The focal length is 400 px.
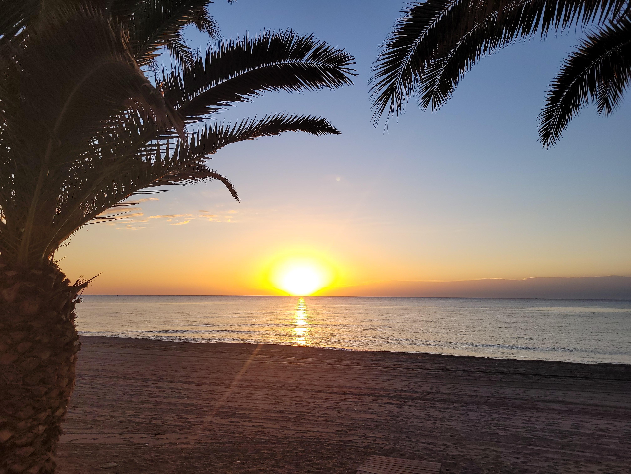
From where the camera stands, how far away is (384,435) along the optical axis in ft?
17.8

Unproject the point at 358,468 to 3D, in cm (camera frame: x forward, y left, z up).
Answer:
(423, -46, -248)

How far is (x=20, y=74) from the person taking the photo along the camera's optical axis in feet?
9.44

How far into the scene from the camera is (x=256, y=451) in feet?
15.7

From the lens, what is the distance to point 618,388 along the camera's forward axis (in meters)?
8.14

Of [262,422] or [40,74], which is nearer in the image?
[40,74]

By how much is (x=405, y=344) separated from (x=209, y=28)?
19.5 m

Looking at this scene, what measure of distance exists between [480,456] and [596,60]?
5.62m

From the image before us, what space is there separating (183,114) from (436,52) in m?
3.02

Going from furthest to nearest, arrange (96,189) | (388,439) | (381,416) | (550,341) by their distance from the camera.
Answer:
1. (550,341)
2. (381,416)
3. (388,439)
4. (96,189)

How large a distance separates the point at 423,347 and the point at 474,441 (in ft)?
56.5

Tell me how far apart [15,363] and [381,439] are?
4.26 metres

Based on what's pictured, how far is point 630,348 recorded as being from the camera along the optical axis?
75.8ft

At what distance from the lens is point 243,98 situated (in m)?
4.41

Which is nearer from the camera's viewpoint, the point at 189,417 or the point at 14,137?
the point at 14,137

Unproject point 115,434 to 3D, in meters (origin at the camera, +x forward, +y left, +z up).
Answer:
(5.31, 2.69, -2.65)

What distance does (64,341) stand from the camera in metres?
3.39

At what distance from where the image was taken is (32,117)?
2996 mm

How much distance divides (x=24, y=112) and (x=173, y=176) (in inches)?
69.1

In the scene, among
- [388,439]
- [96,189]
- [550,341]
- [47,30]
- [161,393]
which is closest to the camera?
[47,30]

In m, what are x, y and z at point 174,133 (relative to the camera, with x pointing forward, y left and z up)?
(3.85, 1.37, 1.01)

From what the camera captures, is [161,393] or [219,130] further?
[161,393]

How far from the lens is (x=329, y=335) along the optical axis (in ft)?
96.6
